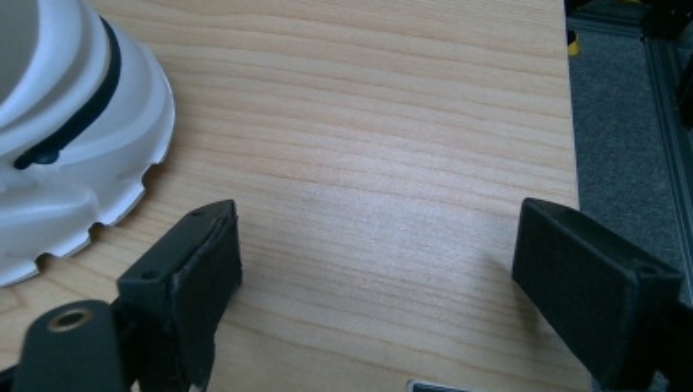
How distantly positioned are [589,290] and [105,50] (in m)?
0.12

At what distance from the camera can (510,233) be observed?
11.1 centimetres

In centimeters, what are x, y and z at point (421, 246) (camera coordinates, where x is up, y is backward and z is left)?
(-1.4, -10.8, -2.1)

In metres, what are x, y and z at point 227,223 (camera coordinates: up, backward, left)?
(-0.006, -0.080, 0.025)

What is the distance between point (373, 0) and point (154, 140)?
10.9 cm

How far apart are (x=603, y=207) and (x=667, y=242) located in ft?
0.42

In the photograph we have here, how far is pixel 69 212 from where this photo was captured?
0.10m

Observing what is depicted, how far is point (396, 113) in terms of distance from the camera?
0.13 metres

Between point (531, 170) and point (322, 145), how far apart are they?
6.7 centimetres

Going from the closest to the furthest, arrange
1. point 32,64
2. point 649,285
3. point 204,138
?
point 649,285
point 32,64
point 204,138

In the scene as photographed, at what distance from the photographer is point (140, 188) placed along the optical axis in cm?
10.7

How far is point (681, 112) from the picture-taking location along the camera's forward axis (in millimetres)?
898

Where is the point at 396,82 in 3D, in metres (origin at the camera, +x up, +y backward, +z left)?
(0.041, -0.139, -0.018)

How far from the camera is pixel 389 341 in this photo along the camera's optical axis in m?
0.10

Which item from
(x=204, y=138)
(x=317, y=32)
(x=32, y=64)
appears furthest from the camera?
(x=317, y=32)

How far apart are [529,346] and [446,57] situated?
0.341ft

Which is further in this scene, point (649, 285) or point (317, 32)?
point (317, 32)

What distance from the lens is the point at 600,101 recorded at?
932 mm

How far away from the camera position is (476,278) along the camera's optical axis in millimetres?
104

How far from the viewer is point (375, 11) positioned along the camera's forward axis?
15.9 centimetres

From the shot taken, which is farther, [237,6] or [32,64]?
[237,6]

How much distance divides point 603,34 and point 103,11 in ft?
4.16
